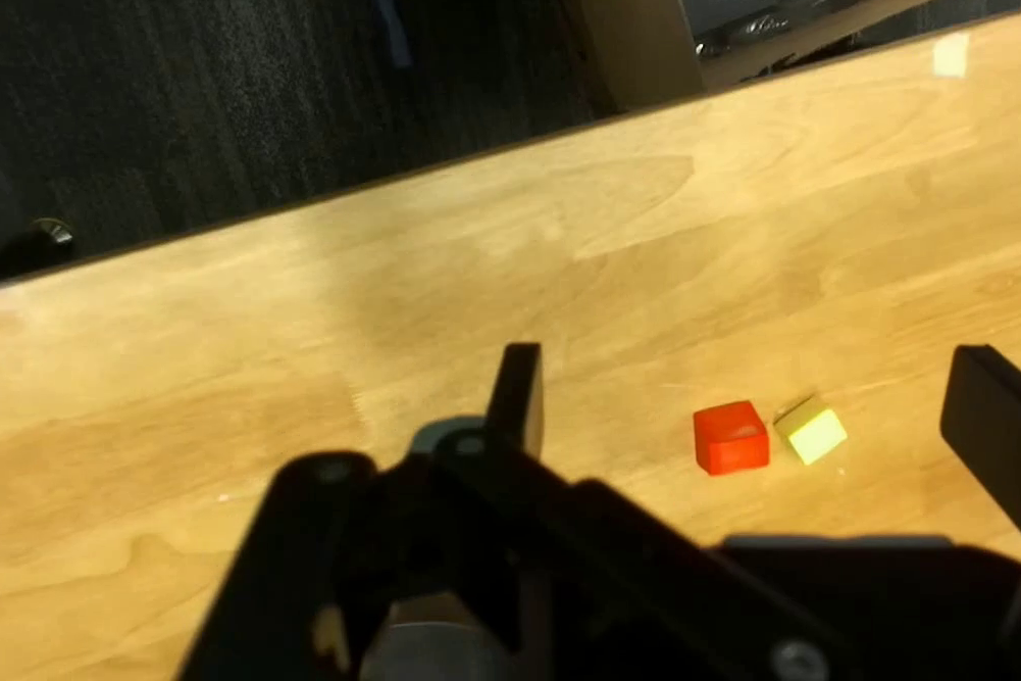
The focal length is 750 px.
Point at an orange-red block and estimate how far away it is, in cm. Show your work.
Position in the image: (729, 427)
Edges: (694, 444), (766, 431)
Size in pixels = sqrt((766 - 694)^2 + (444 - 431)^2) = 73 px
Real size ≈ 4.7 cm
Distance = focal length * real size / size in pixels = 750 * 4.7 / 73 = 48.3 cm
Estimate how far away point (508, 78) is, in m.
1.125
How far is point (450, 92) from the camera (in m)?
1.112
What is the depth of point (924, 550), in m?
0.096
